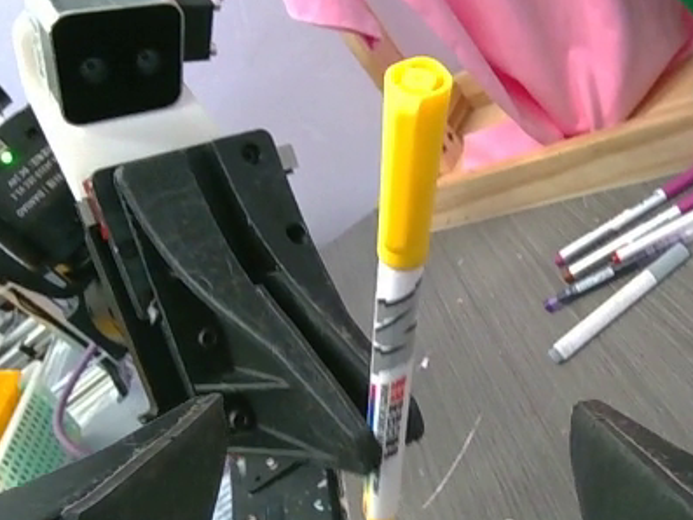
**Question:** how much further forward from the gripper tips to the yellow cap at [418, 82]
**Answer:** 3.0 centimeters.

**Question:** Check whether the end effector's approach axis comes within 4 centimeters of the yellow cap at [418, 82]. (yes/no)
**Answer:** No.

